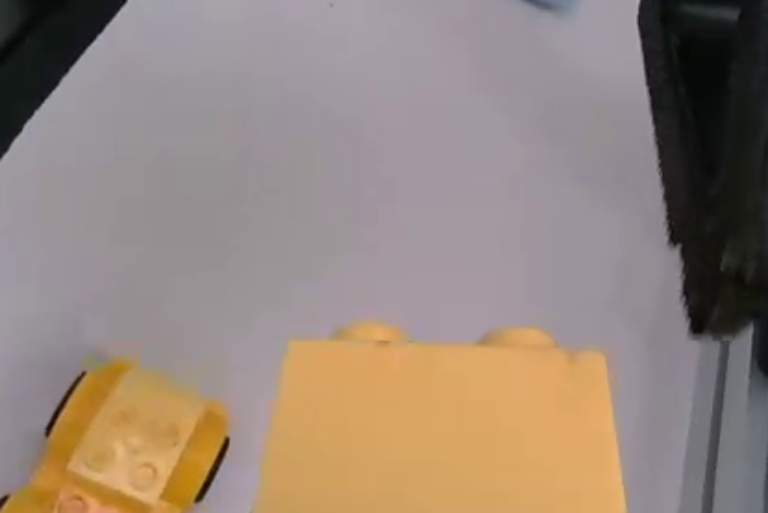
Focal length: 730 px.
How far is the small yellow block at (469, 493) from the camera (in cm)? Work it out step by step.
Actual span ≈ 3.2 cm
Edges: (259, 484), (623, 500)
Span in the image = sqrt((623 - 259)^2 + (500 - 484)^2) = 364 px
Depth = focal length * actual span / span in the image = 730 * 3.2 / 364 = 6.4 cm
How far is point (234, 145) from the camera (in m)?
0.352
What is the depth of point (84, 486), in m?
0.243
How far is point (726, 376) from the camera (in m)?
0.398
